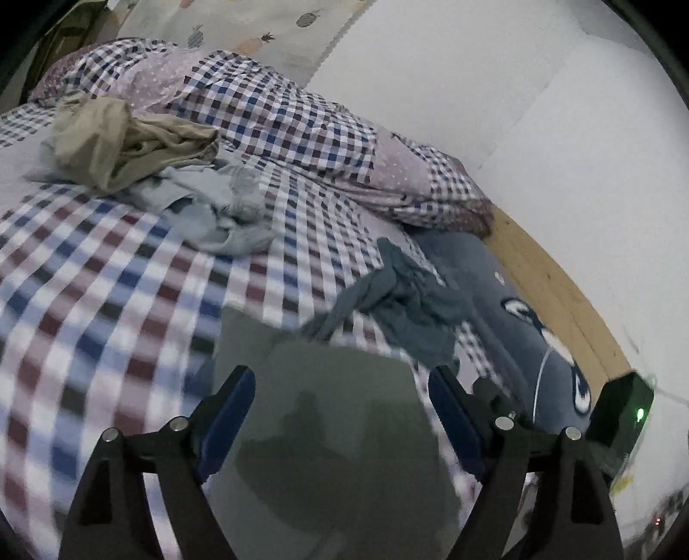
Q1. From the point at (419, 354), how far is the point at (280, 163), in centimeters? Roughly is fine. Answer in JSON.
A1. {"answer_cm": 63}

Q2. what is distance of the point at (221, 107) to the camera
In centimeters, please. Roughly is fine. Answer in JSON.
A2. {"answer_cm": 53}

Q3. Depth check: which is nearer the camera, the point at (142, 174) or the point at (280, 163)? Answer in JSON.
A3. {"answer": "point at (142, 174)"}

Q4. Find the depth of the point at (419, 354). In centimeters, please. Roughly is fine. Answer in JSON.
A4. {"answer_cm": 45}

